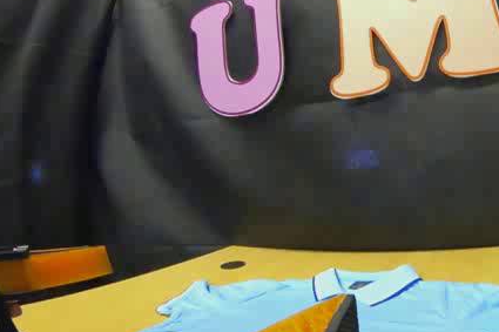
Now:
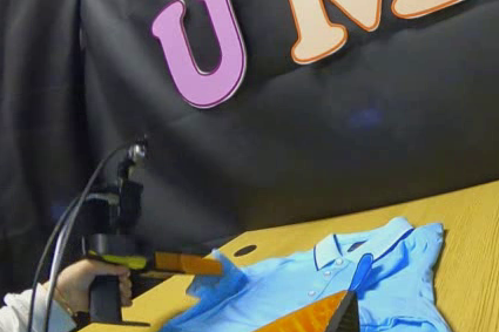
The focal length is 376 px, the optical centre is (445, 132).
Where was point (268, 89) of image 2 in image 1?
[296, 113]
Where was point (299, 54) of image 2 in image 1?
[338, 87]
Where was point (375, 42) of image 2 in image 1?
[414, 92]
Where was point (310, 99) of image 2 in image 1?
[337, 133]
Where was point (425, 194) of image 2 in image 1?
[431, 247]
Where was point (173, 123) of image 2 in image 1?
[188, 122]
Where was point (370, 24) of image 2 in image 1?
[415, 73]
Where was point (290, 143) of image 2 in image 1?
[305, 171]
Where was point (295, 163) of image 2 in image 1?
[304, 192]
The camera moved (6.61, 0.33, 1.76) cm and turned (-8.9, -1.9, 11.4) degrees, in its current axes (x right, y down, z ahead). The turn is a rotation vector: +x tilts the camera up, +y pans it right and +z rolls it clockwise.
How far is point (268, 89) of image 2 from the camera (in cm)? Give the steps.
Match in image 1: (296, 113)
Lens distortion: too large to triangulate
Estimated depth: about 67.1 cm
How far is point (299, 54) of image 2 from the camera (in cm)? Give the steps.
Match in image 1: (338, 87)
Lens distortion: too large to triangulate
Estimated depth: about 64.6 cm
